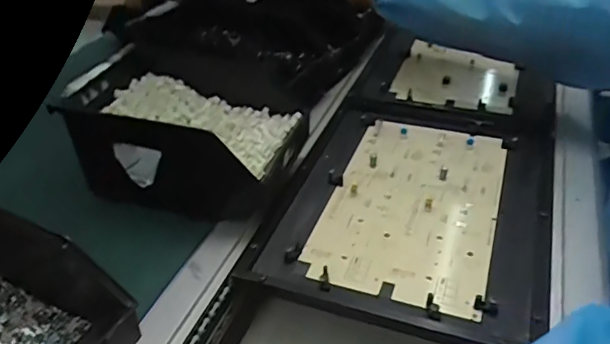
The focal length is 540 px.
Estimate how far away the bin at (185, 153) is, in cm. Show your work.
Edge pixels: (74, 94), (251, 214)
Real size ~ 24.0 cm
Size in the image = sqrt((251 - 74)**2 + (214 - 94)**2) = 214 px
Distance = focal length * real size / size in the image = 540 * 24.0 / 214 = 60.6 cm
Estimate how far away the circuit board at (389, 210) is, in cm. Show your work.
Edge pixels: (297, 259), (486, 289)
Real size ~ 21.2 cm
Size in the image = sqrt((486 - 297)**2 + (289 - 259)**2) = 191 px
Distance = focal length * real size / size in the image = 540 * 21.2 / 191 = 59.9 cm
